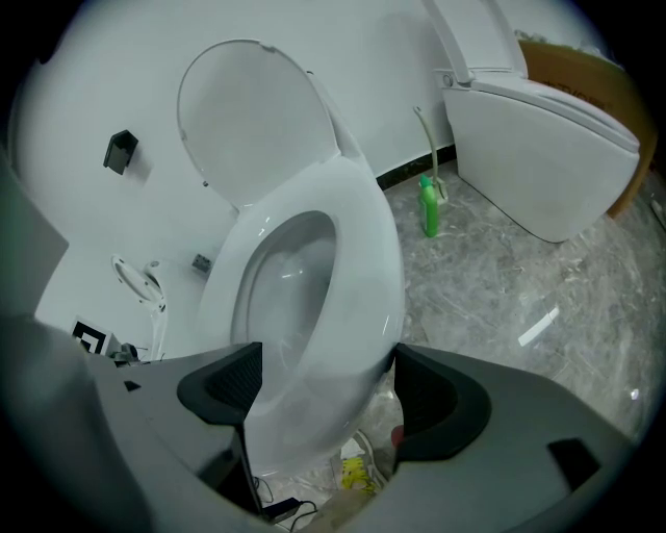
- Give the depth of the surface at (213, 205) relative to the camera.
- 26.5 inches
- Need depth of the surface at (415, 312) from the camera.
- 17.6 inches
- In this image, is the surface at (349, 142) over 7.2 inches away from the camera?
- Yes
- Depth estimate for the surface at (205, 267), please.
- 29.4 inches
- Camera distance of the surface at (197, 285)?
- 29.5 inches
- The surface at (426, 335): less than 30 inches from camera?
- Yes
